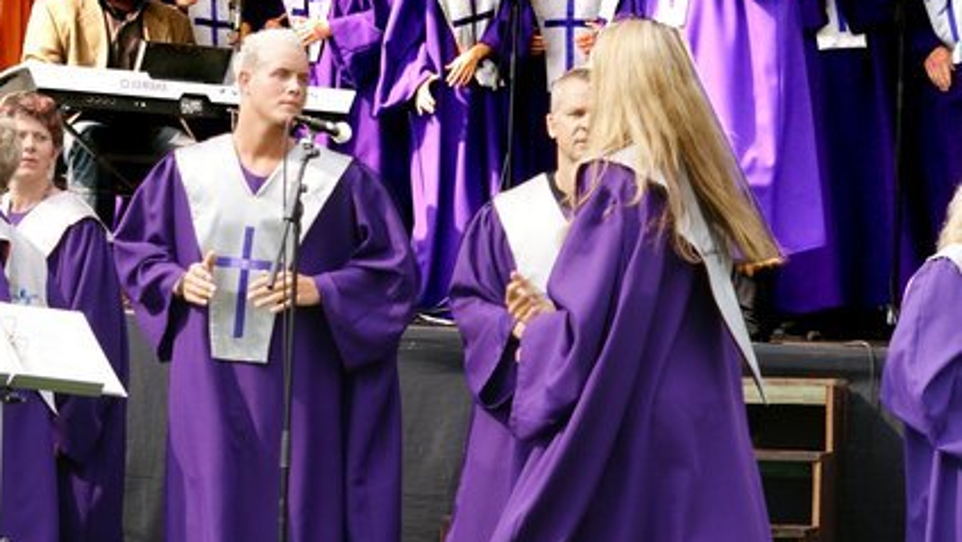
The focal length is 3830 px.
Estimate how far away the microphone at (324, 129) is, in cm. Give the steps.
Edges: (295, 124), (353, 134)
True size across the line of sight ≈ 19.2 cm
Size in the image = √((353 − 295)² + (134 − 124)²) = 59 px
Distance from the camera = focal length × true size / size in the image = 3830 × 19.2 / 59 = 1246.4 cm
